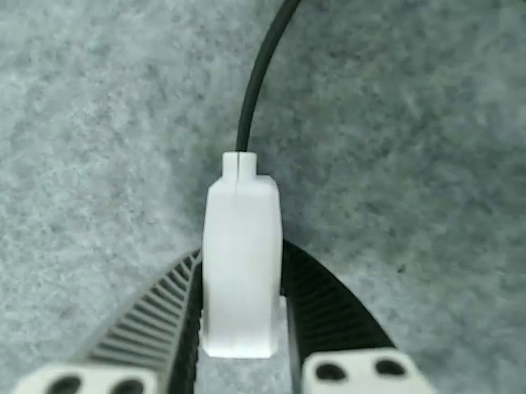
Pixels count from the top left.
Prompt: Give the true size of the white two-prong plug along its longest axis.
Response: Probably 0.056 metres.

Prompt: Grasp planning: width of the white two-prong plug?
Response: roughly 0.021 metres

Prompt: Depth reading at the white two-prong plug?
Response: Close to 0.100 metres.

